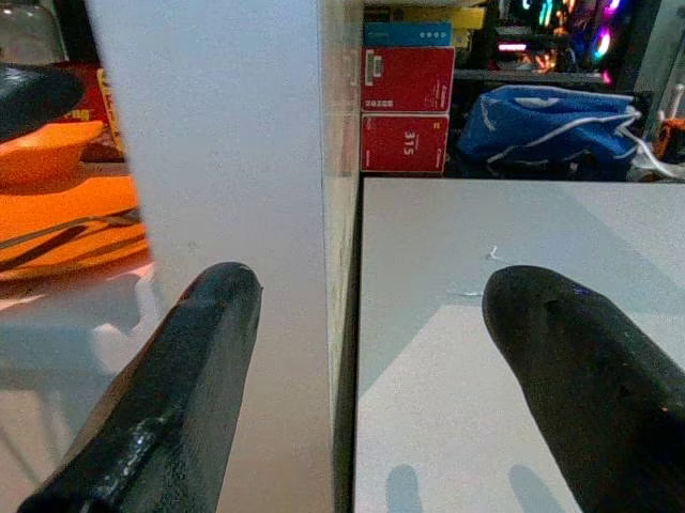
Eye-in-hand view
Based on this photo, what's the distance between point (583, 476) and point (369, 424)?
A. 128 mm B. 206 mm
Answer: B. 206 mm
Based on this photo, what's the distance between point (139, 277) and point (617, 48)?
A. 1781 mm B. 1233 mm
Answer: B. 1233 mm
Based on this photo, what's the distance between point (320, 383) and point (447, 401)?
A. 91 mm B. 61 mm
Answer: A. 91 mm
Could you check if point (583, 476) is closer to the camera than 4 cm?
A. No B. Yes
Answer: A. No
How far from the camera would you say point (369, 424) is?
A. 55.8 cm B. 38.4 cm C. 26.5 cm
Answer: C. 26.5 cm
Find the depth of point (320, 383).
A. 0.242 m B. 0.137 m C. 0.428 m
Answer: A. 0.242 m
